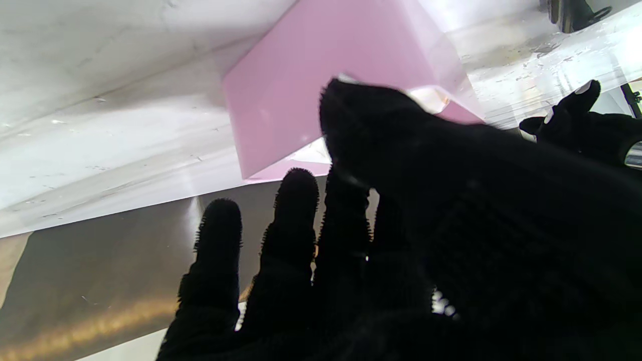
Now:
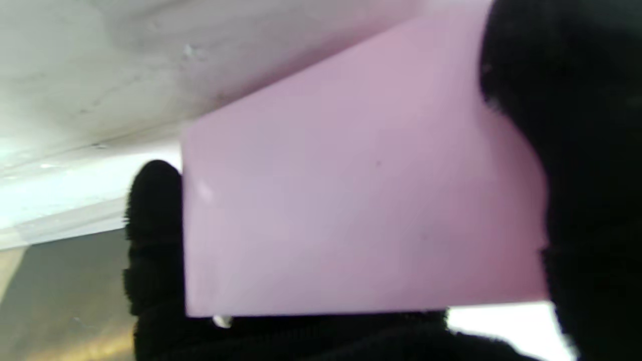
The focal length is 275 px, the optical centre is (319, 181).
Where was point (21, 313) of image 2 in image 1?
[31, 295]
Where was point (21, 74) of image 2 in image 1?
[45, 22]
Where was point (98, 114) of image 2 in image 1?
[99, 62]
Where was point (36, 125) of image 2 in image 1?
[51, 74]
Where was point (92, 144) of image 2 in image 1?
[95, 97]
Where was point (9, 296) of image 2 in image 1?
[18, 279]
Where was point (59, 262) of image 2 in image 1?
[62, 246]
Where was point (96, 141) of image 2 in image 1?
[98, 93]
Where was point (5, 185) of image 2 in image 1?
[20, 145]
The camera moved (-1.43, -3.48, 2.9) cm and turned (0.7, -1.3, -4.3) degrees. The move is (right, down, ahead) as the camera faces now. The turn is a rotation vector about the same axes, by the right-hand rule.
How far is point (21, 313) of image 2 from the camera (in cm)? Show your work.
Match in image 1: (31, 295)
Lens distortion: too large to triangulate
Depth by eye ≈ 31.0 cm
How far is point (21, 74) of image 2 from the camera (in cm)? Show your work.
Match in image 1: (45, 22)
Lens distortion: too large to triangulate
Depth by eye ≈ 6.9 cm
